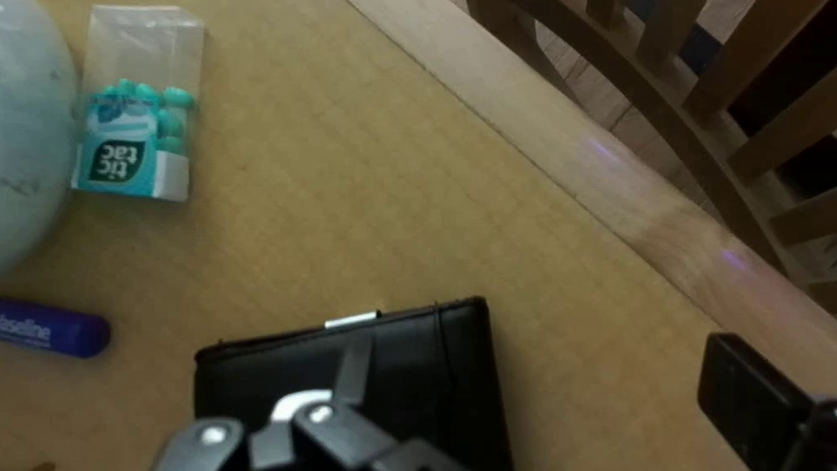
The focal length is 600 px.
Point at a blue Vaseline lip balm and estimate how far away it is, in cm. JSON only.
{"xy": [32, 326], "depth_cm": 24.1}
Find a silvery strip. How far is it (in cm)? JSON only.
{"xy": [353, 319], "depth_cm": 21.6}
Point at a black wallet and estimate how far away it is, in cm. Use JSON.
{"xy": [407, 367], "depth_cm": 19.6}
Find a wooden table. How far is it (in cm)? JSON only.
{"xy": [287, 195], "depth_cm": 23.0}
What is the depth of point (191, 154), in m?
0.240
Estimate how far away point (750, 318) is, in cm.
19.0
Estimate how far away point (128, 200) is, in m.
0.249
